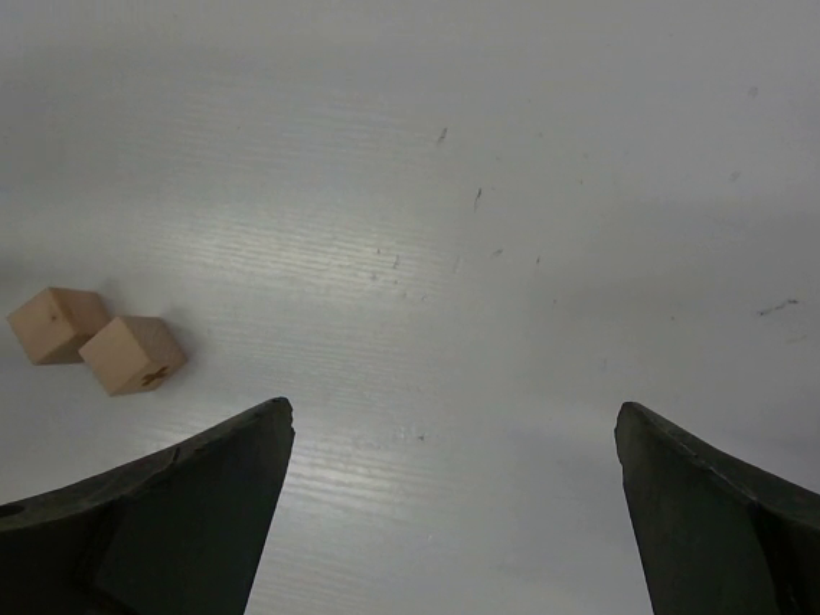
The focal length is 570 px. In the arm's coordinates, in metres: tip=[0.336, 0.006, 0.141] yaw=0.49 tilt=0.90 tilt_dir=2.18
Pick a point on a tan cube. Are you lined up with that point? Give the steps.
Tan cube: at (133, 353)
Where the gripper would land if it went straight down: (505, 384)
Gap right in the picture ≈ -0.179 m
Gap up in the picture ≈ 0.015 m
Picture right, in the arm's axes = (cos(yaw), sin(yaw)) = (cos(0.49), sin(0.49)) = (0.882, 0.471)
Picture up, in the arm's axes = (-sin(yaw), cos(yaw)) = (-0.471, 0.882)
Move = gap right × picture right + gap up × picture up = -0.179 × (0.882, 0.471) + 0.015 × (-0.471, 0.882) = (-0.165, -0.071) m
Goal = tip + move = (0.336, 0.006) + (-0.165, -0.071) = (0.171, -0.065) m
Distance to move = √((-0.165)² + (-0.071)²) = 0.180 m
Lined up (within 0.02 m)? 0.180 ≥ 0.02, so no
